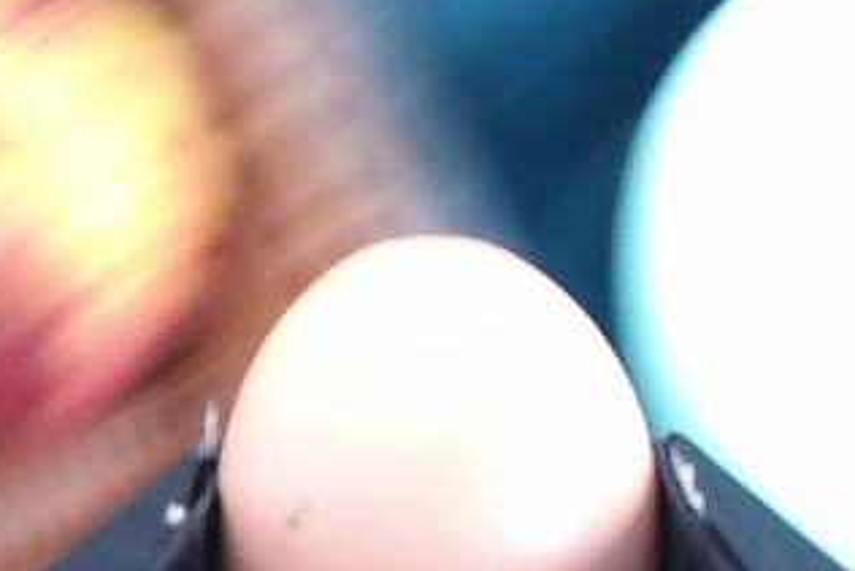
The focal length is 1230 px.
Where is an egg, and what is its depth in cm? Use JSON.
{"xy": [436, 483], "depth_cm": 10.3}
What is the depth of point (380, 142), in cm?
27.6
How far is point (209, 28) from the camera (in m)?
0.218
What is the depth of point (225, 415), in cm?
24.3
